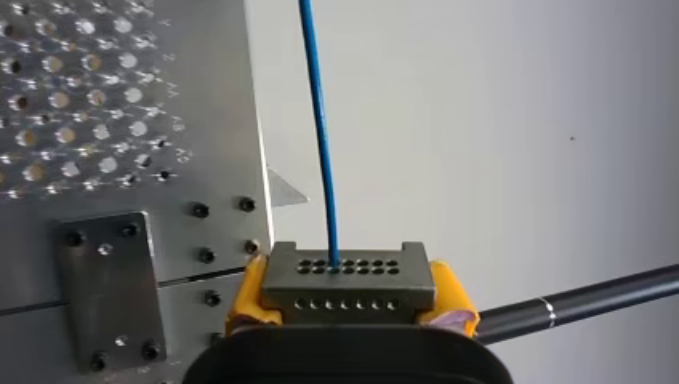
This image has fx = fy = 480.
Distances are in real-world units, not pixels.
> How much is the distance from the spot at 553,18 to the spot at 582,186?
16.4 centimeters
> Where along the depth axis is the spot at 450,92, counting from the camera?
42.0 centimeters
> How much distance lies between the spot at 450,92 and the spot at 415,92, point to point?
3.4 centimeters
